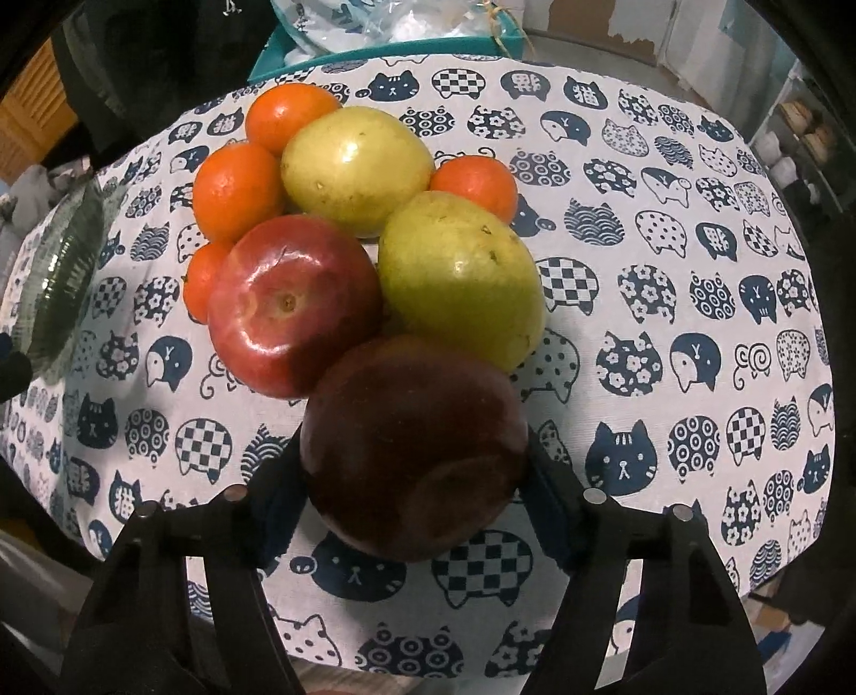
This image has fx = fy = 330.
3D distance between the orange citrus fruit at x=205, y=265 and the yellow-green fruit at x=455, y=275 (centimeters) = 11.9
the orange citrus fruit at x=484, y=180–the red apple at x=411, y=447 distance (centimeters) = 12.3
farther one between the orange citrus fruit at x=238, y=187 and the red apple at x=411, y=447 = orange citrus fruit
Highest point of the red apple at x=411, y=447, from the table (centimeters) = 6.9
